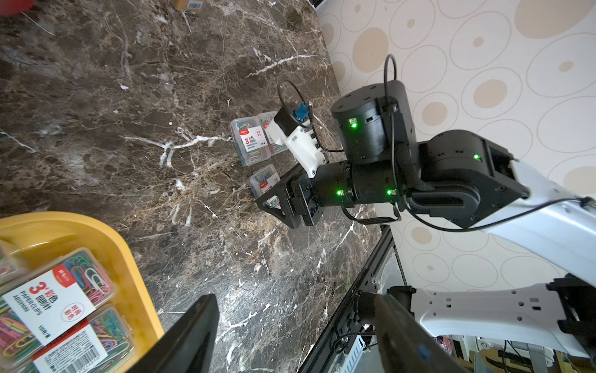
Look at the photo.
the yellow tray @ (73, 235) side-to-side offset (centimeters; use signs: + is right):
-19.6
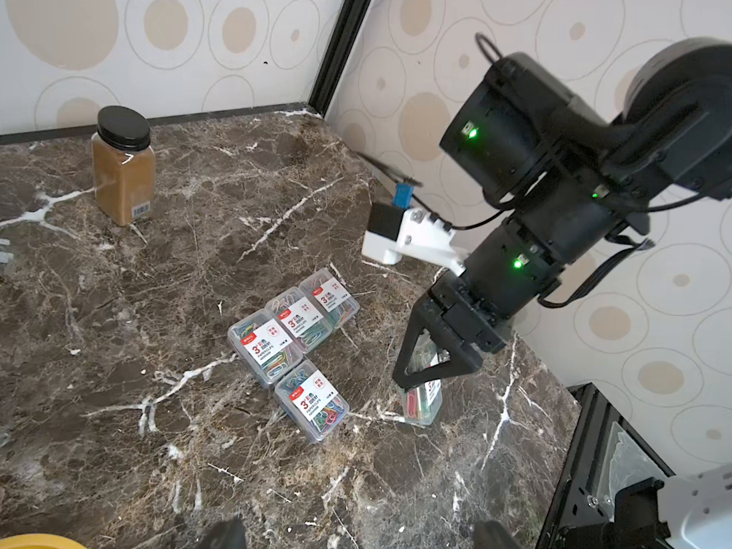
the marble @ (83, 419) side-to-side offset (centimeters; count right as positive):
-22.6
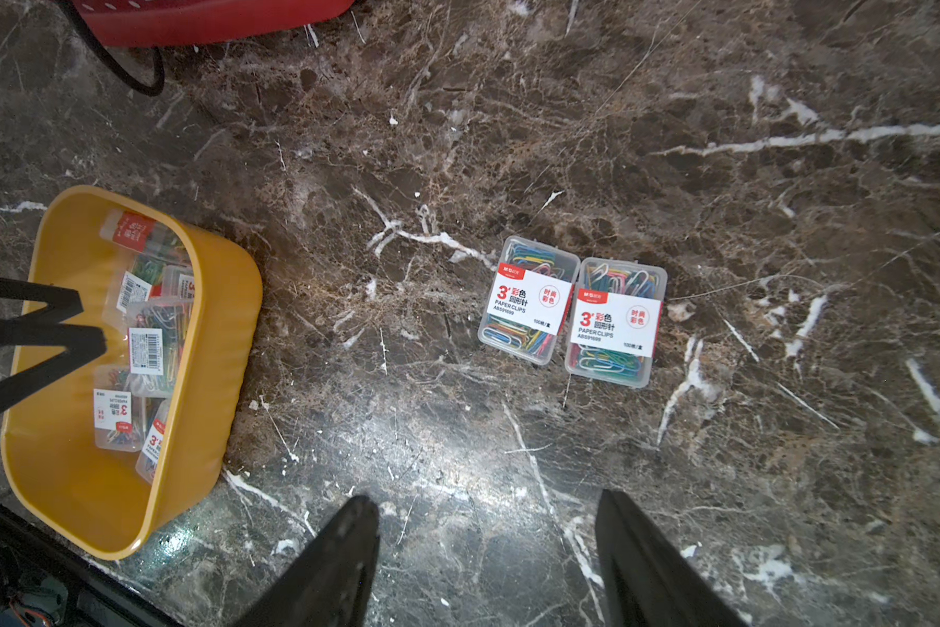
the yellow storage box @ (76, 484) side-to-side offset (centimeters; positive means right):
-34.6
